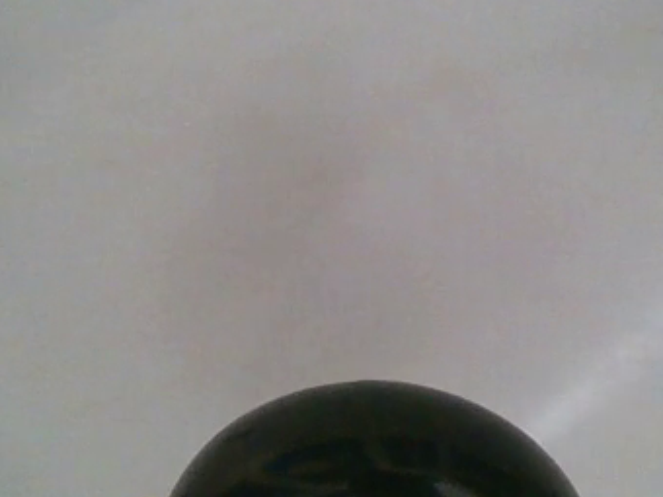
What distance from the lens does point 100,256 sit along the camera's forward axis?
16.4 cm

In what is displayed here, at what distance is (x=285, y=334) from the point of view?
16.9 centimetres

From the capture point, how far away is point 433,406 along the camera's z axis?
0.08 meters

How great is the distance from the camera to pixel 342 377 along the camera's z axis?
171 millimetres

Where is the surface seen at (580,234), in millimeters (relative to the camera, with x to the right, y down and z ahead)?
(56, -3, 170)

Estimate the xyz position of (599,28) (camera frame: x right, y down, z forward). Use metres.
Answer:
(0.058, -0.048, 0.163)

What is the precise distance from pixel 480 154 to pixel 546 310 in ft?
0.13

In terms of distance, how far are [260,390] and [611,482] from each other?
0.285 ft

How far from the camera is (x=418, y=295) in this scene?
6.67 inches

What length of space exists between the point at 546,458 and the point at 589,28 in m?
0.11

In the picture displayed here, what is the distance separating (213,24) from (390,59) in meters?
0.04

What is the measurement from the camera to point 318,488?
73mm

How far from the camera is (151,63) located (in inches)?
6.26

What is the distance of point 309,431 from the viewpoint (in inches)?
3.03

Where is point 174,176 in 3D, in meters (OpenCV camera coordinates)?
(-0.033, -0.015, 0.163)

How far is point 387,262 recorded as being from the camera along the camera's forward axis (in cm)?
16.8

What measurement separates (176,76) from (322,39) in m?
0.03

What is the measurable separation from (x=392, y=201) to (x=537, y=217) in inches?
1.28
